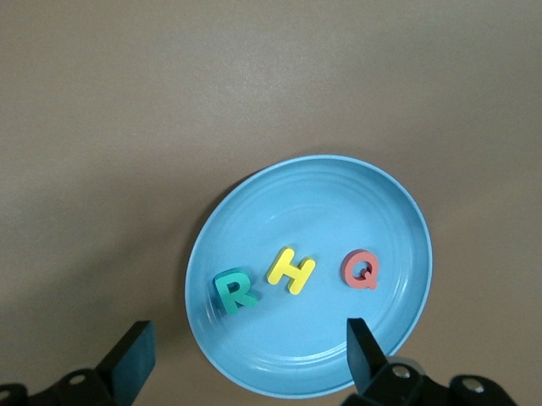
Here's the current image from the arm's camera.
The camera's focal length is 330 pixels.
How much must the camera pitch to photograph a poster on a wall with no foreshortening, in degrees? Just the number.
74
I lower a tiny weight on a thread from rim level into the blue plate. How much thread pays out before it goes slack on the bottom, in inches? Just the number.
0.9
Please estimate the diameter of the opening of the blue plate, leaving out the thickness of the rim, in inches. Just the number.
7.5
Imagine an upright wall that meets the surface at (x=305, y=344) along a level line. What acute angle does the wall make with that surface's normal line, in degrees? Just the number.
3
